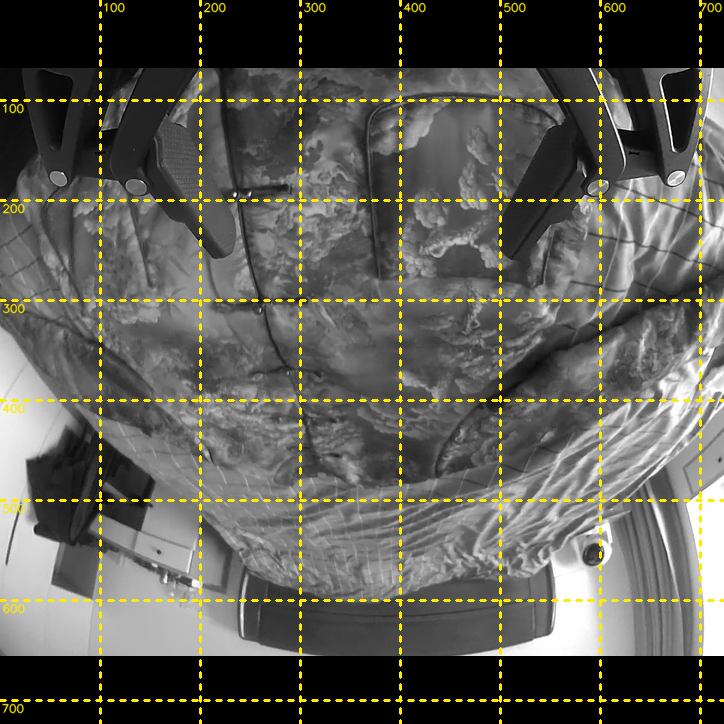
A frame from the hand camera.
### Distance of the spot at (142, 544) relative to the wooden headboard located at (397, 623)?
58.4 in

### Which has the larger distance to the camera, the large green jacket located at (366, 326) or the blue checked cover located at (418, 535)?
the blue checked cover

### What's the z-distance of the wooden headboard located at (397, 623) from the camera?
52.1 in

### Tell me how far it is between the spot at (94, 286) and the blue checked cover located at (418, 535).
40.9 in

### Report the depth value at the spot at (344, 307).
10.5 in

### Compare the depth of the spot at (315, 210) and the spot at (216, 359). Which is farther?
the spot at (216, 359)

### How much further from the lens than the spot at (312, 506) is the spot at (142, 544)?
23.3 in

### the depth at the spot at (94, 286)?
9.7 in

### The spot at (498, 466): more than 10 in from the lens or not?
yes

